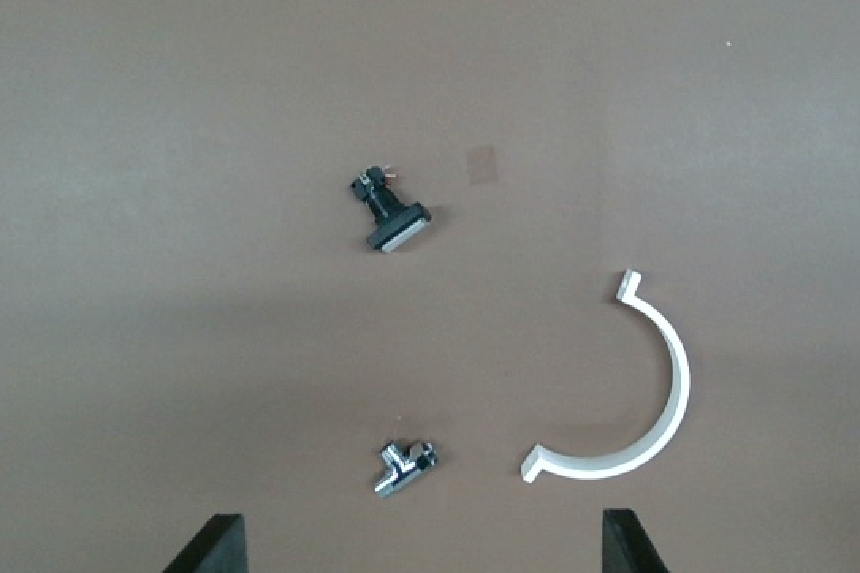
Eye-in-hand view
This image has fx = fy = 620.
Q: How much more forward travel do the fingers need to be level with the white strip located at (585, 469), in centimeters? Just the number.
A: 34.0
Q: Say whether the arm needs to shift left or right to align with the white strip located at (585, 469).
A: right
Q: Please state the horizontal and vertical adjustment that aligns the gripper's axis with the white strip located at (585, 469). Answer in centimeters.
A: right: 10.9; down: 11.4
